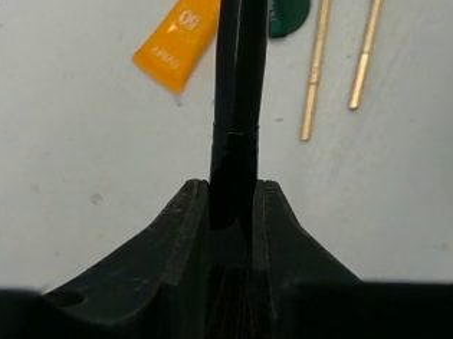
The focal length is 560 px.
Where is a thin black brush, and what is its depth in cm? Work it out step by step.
Location: (240, 35)
Endpoints: (216, 75), (262, 76)
Size in pixels = √((262 − 216)² + (76 − 75)²) = 46 px
Actual size ≈ 1.1 cm
Distance = focal length × actual size / size in pixels = 560 × 1.1 / 46 = 13.4 cm
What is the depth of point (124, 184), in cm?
39.6
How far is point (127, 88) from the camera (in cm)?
40.7
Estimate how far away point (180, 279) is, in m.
0.09
